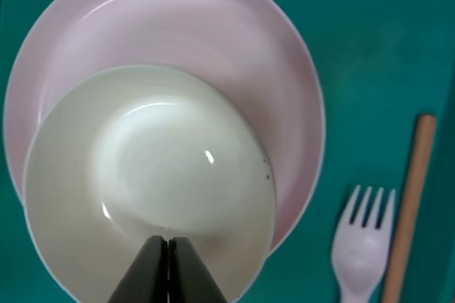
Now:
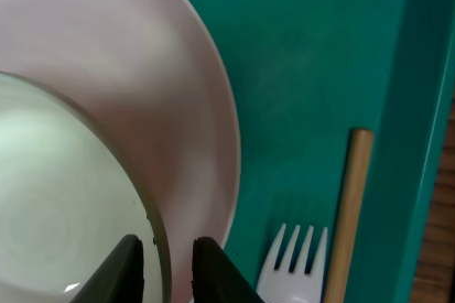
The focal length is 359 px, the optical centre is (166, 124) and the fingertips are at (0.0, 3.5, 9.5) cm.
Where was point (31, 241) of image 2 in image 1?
[163, 189]
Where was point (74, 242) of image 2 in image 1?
[194, 191]
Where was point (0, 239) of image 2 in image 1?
[140, 187]
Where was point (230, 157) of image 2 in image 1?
[316, 129]
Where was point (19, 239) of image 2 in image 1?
[154, 187]
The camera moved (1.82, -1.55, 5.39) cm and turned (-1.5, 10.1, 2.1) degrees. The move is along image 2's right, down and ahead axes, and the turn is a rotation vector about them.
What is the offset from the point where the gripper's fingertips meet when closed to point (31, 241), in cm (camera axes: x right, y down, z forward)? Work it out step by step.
Match in image 1: (163, 189)
Lens distortion: small
Corrected for the turn = (163, 189) rotated by (1.5, -10.1, -2.1) degrees = (101, 182)
Parallax in x = 101 − 31 = 70 px
Pixels from centre = 101 − 166 = -65 px
Depth = (focal length × move right − pixels from centre × move ahead) / parallax = (359 × 1.82 − (-65) × 5.39) / 70 = (653.38 − (-350.35)) / 70 = 1003.73 / 70 = 14.3 cm
Right of the camera = (x − centre x) × depth / focal length = (31 − 166) × 14.3 / 359 = -5.4 cm
Down from the camera = (y − centre y) × depth / focal length = (241 − 124) × 14.3 / 359 = 4.7 cm
From the fingertips = (right, down, depth) − fingertips = (-5.4, 4.7, 14.3) − (0.0, 3.5, 9.5) = (-5.4, 1.2, 4.8) cm
Is that point where the fingertips would close? no
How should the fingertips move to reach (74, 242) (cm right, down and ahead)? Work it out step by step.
Match in image 1: (194, 191)
Lens distortion: small
Corrected for the turn = (194, 191) rotated by (1.5, -10.1, -2.1) degrees = (133, 181)
Parallax in y = 181 − 242 = -61 px
Pixels from centre = 181 − 124 = 57 px
Depth = (focal length × move down − pixels from centre × move ahead) / parallax = (359 × (-1.55) − 57 × 5.39) / (-61) = (-556.45 − 307.23) / (-61) = -863.68 / (-61) = 14.2 cm
Right of the camera = (x − centre x) × depth / focal length = (74 − 166) × 14.2 / 359 = -3.6 cm
Down from the camera = (y − centre y) × depth / focal length = (242 − 124) × 14.2 / 359 = 4.7 cm
From the fingertips = (right, down, depth) − fingertips = (-3.6, 4.7, 14.2) − (0.0, 3.5, 9.5) = (-3.6, 1.2, 4.7) cm
Is that point where the fingertips would close? no
